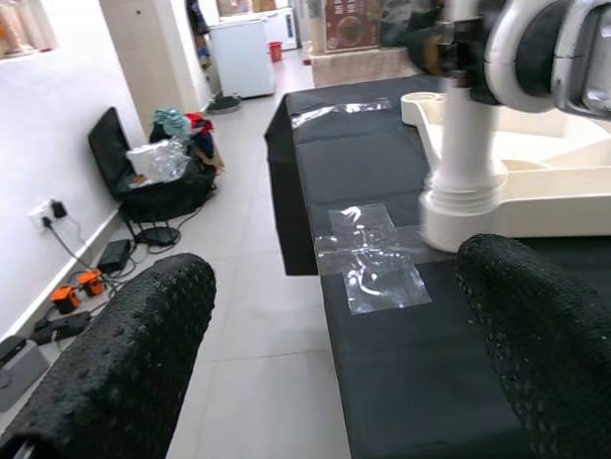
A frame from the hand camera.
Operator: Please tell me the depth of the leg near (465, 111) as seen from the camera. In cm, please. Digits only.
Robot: 25.6
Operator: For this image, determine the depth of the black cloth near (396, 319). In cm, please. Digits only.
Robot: 25.6
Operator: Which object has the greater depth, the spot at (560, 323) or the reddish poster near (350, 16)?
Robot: reddish poster near (350, 16)
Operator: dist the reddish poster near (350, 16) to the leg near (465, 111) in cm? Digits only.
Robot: 124.0
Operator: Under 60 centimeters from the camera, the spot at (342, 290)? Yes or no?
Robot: Yes
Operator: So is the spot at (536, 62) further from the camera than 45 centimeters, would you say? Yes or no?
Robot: No
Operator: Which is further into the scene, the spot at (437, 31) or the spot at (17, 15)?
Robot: spot at (17, 15)
